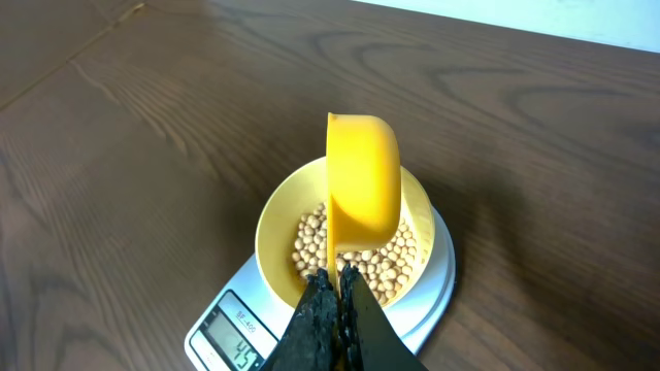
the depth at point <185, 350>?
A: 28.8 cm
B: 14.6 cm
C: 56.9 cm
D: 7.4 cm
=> A
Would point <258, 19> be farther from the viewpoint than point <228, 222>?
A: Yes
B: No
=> A
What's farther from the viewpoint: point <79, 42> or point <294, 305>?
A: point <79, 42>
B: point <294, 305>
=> A
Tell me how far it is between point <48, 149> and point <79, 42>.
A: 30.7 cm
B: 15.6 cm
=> A
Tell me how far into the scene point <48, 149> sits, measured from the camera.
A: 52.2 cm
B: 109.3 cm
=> A
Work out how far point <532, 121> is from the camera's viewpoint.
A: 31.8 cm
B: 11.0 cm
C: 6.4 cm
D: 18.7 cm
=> A
